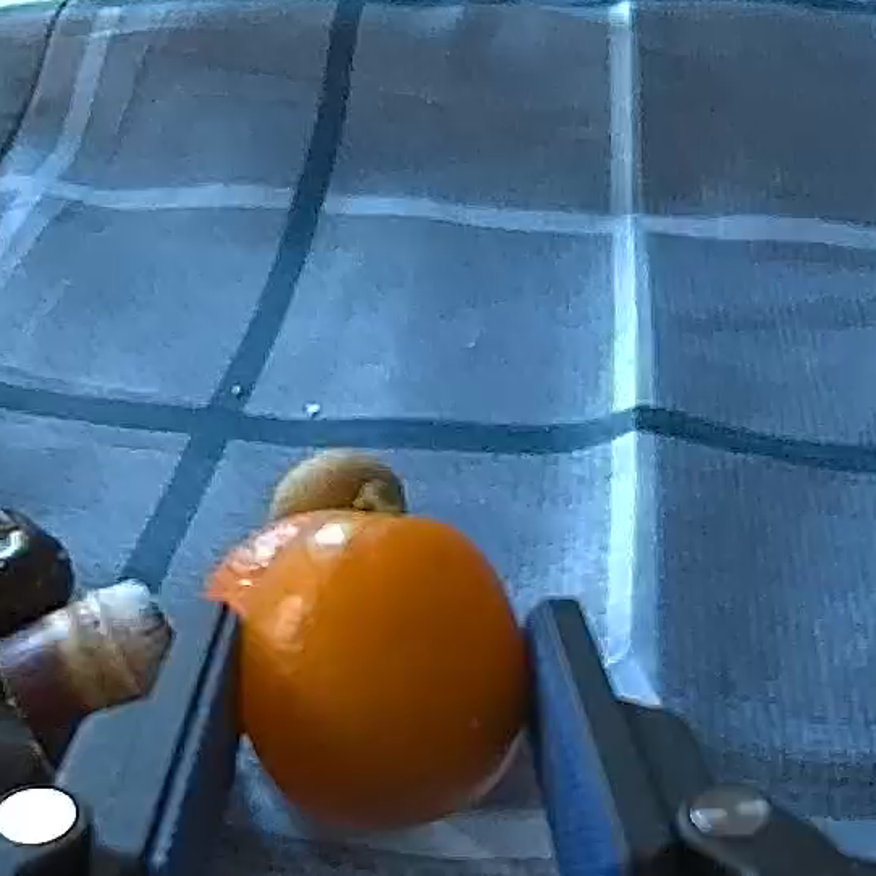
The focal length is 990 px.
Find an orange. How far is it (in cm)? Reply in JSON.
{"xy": [382, 669], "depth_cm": 10.4}
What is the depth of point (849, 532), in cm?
19.8
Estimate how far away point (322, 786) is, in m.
0.105
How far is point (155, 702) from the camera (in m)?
0.097
